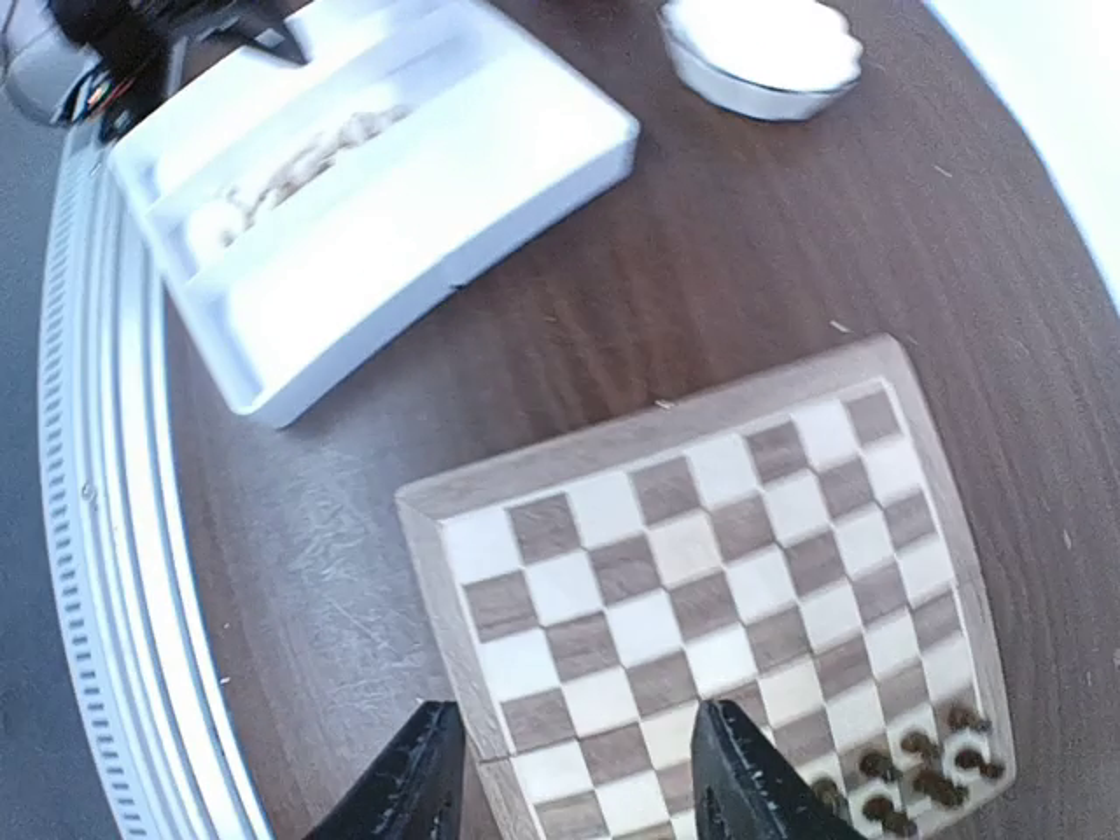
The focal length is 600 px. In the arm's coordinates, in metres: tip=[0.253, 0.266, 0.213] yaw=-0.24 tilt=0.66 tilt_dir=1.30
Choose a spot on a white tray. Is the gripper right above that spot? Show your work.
White tray: pixel (508, 140)
Spot straight below the gripper: (570, 627)
Gap right in the image ~ -0.035 m
Gap up in the image ~ 0.290 m
Image right, in the arm's axes = (cos(yaw), sin(yaw)) = (cos(-0.24), sin(-0.24)) = (0.971, -0.238)
Image up, in the arm's axes = (-sin(yaw), cos(yaw)) = (0.238, 0.971)
Move = gap right * image right + gap up * image up = -0.035 * (0.971, -0.238) + 0.290 * (0.238, 0.971) = (0.035, 0.290) m
Target = tip + move = (0.253, 0.266) + (0.035, 0.290) = (0.288, 0.556) m
Distance to move = sqrt(0.035**2 + 0.290**2) = 0.292 m
Lined up (within 0.02 m)? 0.292 >= 0.02, so no
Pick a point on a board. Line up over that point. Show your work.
Board: pixel (753, 543)
Spot straight below the gripper: (570, 627)
Gap right in the image ~ 0.090 m
Gap up in the image ~ 0.036 m
Image right, in the arm's axes = (cos(yaw), sin(yaw)) = (cos(-0.24), sin(-0.24)) = (0.971, -0.238)
Image up, in the arm's axes = (-sin(yaw), cos(yaw)) = (0.238, 0.971)
Move = gap right * image right + gap up * image up = 0.090 * (0.971, -0.238) + 0.036 * (0.238, 0.971) = (0.096, 0.014) m
Target = tip + move = (0.253, 0.266) + (0.096, 0.014) = (0.349, 0.280) m
Distance to move = sqrt(0.096**2 + 0.014**2) = 0.097 m
Lined up before moving (within 0.02 m)? 0.097 >= 0.02, so no
